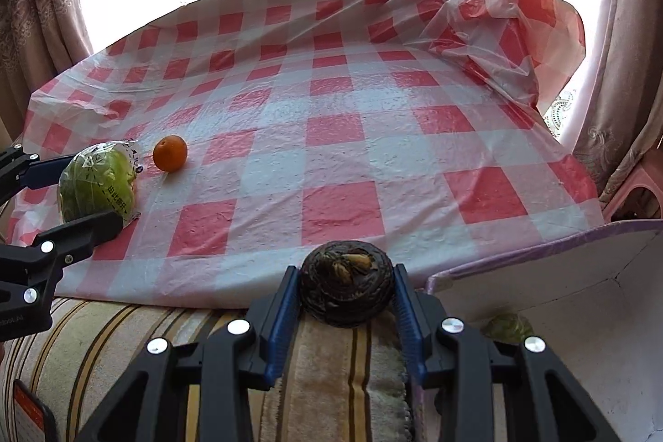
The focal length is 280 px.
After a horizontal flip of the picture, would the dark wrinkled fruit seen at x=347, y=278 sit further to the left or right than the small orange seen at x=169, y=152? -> left
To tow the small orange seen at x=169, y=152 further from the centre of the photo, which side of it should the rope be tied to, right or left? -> left
